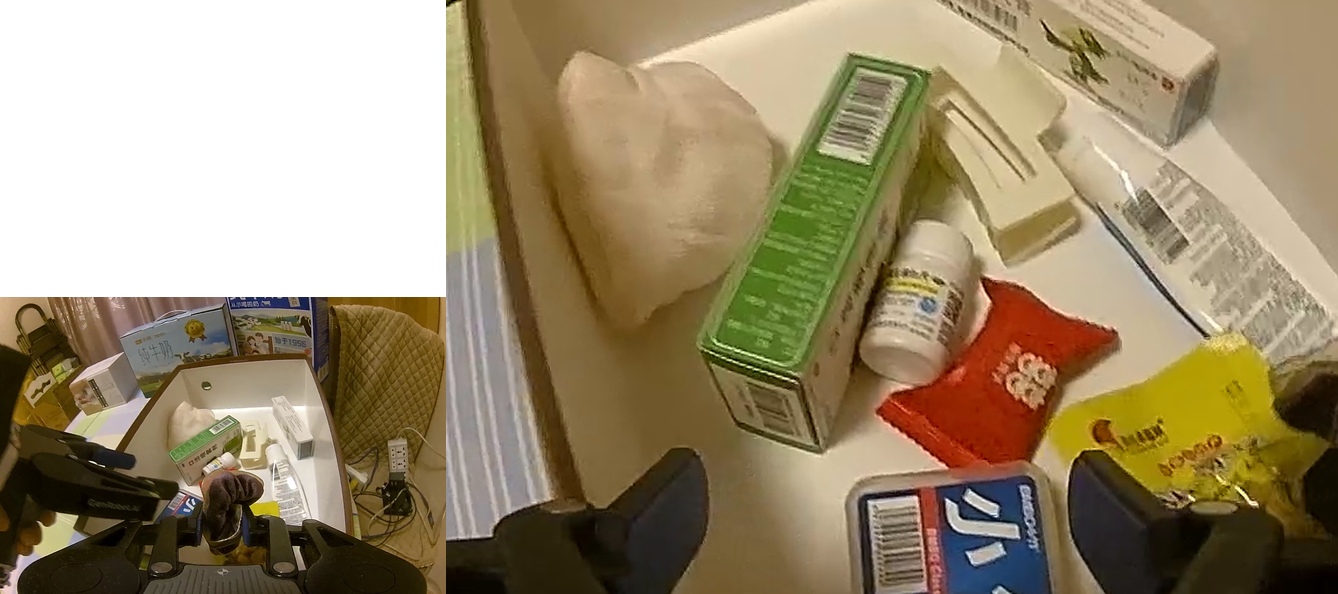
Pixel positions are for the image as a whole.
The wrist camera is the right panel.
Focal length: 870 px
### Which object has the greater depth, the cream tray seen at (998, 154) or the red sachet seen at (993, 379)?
the cream tray

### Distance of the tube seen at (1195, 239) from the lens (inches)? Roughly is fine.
11in

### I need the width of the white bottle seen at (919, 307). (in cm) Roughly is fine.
3cm

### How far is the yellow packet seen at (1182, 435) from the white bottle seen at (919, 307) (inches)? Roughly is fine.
4in

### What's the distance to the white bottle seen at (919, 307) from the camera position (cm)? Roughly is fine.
26cm

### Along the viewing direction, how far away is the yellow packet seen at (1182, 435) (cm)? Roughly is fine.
26cm

